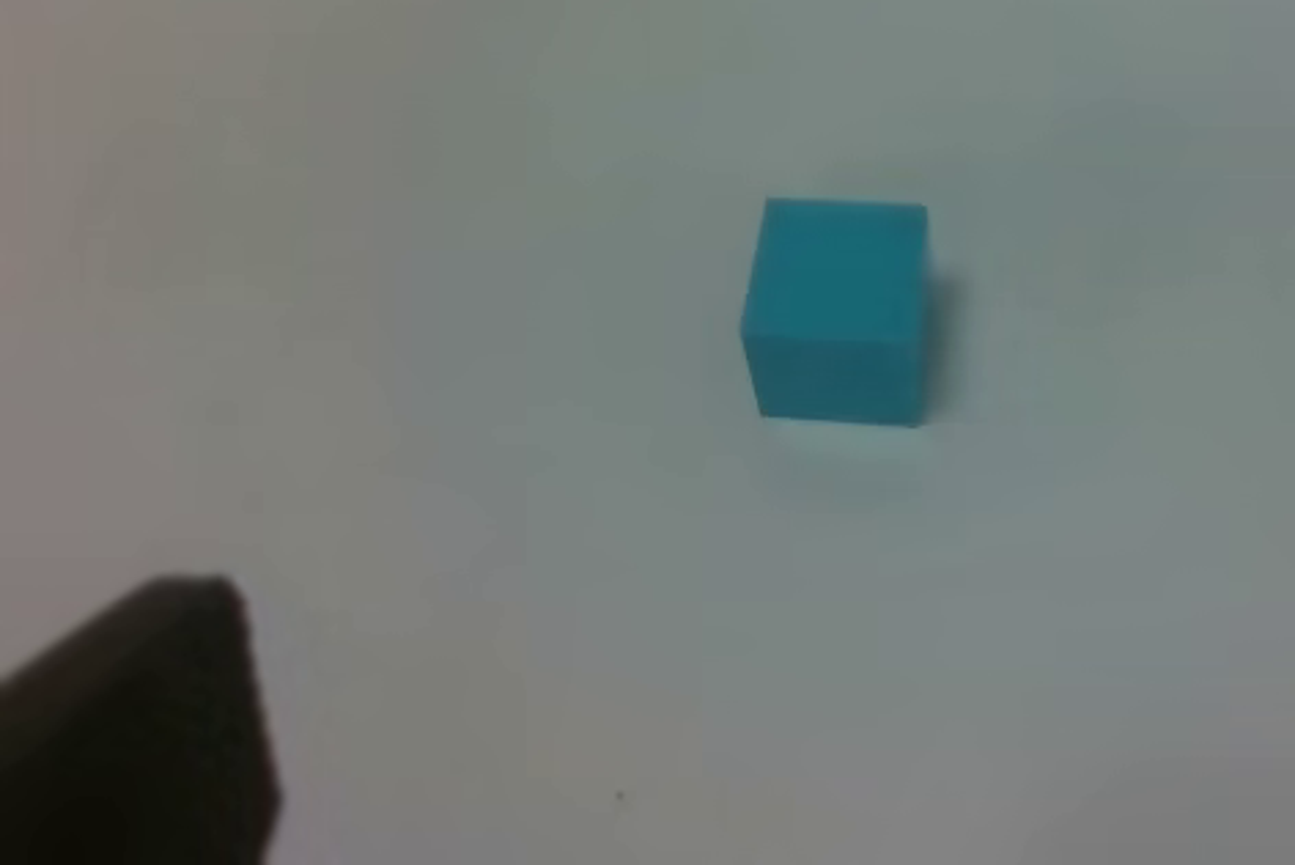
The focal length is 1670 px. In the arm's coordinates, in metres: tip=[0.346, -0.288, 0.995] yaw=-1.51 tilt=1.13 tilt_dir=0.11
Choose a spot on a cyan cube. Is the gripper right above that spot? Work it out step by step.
Cyan cube: pixel (838, 275)
Spot straight below the gripper: below the picture
Offset right in the picture ≈ -0.021 m
Offset up in the picture ≈ 0.191 m
Picture right, in the arm's axes = (cos(yaw), sin(yaw)) = (cos(-1.51), sin(-1.51)) = (0.061, -0.998)
Picture up, in the arm's axes = (-sin(yaw), cos(yaw)) = (0.998, 0.061)
Move = offset right × picture right + offset up × picture up = -0.021 × (0.061, -0.998) + 0.191 × (0.998, 0.061) = (0.189, 0.033) m
Target = tip + move = (0.346, -0.288) + (0.189, 0.033) = (0.535, -0.255) m
Distance to move = √(0.189² + 0.033²) = 0.192 m
Lined up (within 0.02 m)? 0.192 ≥ 0.02, so no
